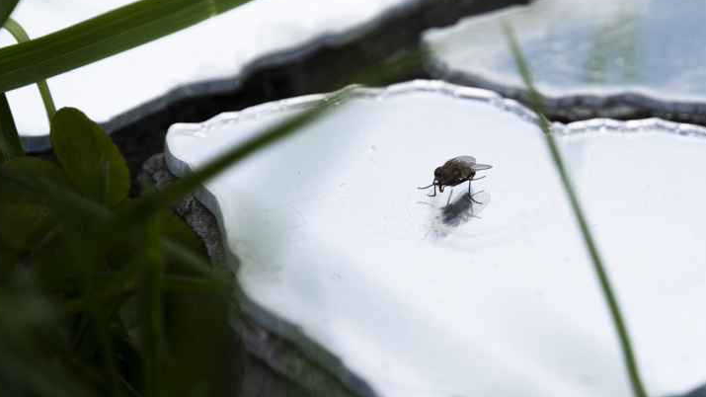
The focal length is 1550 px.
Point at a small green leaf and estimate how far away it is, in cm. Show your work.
Pixel: (89, 157)
Endpoints: (55, 112), (122, 199)
Size in pixels = √((122 − 55)² + (199 − 112)²) = 110 px
True size ≈ 1.2 cm
Distance = focal length × true size ÷ size in pixels = 1550 × 1.2 ÷ 110 = 16.9 cm
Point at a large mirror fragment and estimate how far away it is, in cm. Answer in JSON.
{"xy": [525, 281], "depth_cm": 15.5}
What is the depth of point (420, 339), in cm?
14.7
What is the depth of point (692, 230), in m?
0.162
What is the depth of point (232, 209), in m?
0.163
